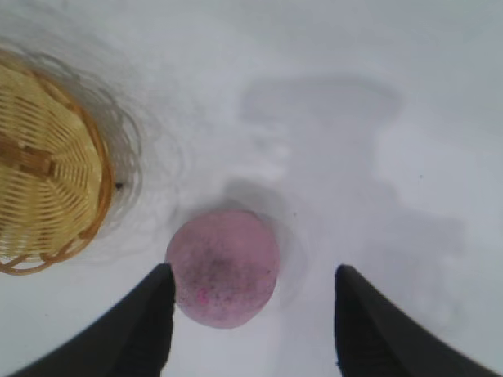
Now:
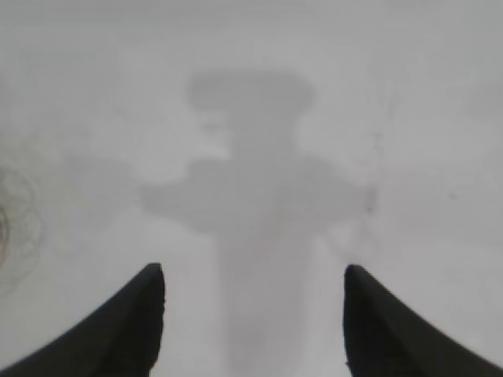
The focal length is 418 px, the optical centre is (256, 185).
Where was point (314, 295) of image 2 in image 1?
out of view
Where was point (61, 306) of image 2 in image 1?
hidden
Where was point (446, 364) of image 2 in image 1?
on the gripper
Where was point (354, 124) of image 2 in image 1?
out of view
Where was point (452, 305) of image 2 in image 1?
out of view
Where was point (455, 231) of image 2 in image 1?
out of view
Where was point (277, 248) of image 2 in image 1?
hidden
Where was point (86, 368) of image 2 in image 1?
on the gripper
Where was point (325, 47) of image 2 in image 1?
out of view
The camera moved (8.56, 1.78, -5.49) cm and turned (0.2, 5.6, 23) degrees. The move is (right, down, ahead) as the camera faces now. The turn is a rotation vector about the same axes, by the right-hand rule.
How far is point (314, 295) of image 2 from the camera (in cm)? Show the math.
In image 1: out of view, so can't triangulate
Depth by eye ≈ 34.6 cm
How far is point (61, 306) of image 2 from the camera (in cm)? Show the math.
In image 1: hidden, so can't triangulate
Depth by eye ≈ 34.2 cm
